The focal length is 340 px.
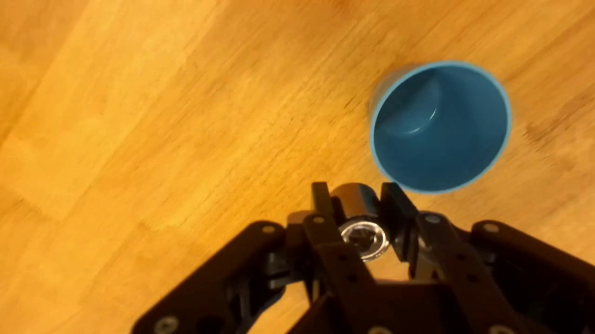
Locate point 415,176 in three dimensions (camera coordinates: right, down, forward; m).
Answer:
(0.077, 0.005, 0.225)

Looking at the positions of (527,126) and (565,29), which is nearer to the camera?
(565,29)

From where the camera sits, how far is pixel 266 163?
303 mm

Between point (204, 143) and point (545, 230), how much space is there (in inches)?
12.49

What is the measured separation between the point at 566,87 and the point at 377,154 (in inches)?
6.90

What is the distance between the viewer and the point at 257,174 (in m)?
0.308

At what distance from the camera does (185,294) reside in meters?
0.088

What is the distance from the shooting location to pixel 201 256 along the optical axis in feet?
1.140

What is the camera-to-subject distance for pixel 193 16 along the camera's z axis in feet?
0.850

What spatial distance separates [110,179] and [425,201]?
291mm

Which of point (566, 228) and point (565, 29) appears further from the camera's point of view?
point (566, 228)

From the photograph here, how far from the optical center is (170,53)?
0.271 meters

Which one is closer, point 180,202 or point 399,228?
point 399,228

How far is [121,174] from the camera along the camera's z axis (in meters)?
0.317

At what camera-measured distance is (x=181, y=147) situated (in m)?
0.302

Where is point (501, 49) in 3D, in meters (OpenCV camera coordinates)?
(0.152, -0.089, 0.255)

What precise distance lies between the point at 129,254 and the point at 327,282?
1.069 ft
